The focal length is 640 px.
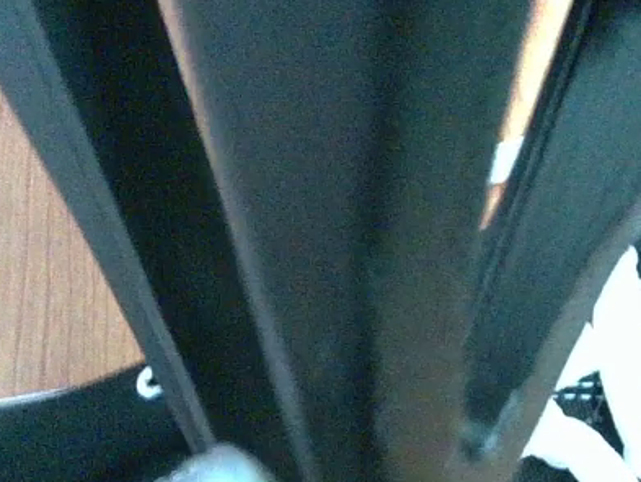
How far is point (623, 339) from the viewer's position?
11.6 centimetres

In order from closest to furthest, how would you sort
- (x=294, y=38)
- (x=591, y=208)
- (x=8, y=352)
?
(x=294, y=38) < (x=591, y=208) < (x=8, y=352)

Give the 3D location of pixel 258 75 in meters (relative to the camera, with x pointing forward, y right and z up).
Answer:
(0.032, -0.003, 0.008)

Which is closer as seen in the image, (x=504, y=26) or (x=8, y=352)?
(x=504, y=26)

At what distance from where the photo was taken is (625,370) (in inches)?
4.60

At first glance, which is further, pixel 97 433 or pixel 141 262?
pixel 97 433

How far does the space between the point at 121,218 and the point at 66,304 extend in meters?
0.158

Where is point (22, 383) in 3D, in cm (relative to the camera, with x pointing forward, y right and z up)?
(18.6, -8.5, -4.1)

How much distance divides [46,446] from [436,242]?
12.7cm

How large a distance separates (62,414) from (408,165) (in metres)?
0.130

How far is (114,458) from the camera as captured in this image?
0.434 feet

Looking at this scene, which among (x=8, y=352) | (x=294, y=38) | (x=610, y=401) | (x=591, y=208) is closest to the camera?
(x=294, y=38)

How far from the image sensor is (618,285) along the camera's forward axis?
0.390 feet

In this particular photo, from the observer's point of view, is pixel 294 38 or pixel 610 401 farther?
pixel 610 401

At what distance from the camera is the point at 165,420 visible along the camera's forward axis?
0.441 ft

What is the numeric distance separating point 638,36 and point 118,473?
121 mm

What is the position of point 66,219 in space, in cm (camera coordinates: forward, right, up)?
(20.4, -7.8, 0.6)

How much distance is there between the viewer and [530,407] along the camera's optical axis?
0.189 feet

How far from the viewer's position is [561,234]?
5.1 centimetres

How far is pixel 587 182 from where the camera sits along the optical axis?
5.1cm

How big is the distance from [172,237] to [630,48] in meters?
0.040

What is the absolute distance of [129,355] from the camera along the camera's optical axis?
183mm

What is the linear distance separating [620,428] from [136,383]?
102 millimetres
